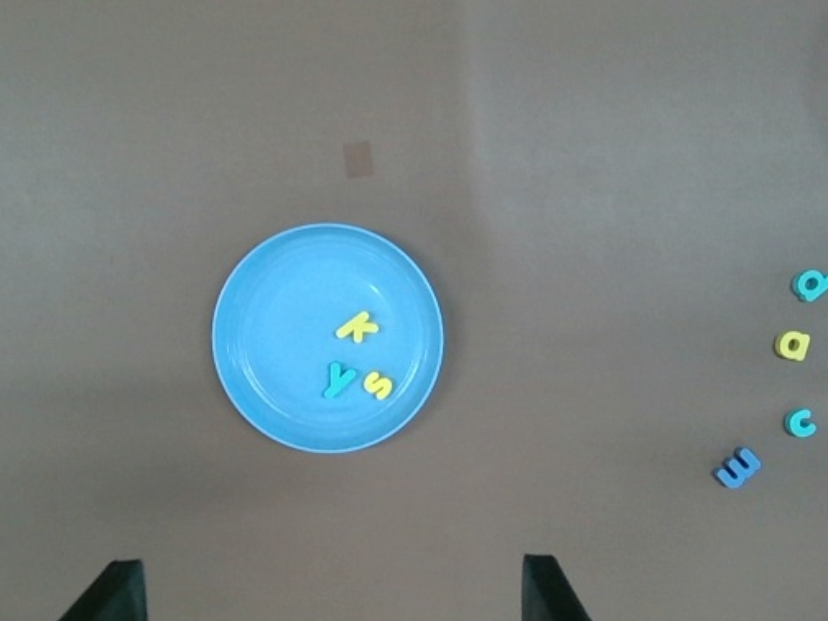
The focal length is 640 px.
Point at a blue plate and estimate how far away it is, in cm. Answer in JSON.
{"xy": [297, 289], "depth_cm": 55.9}
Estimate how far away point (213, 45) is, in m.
0.54
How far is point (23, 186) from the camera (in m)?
0.56
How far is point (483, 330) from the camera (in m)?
0.57
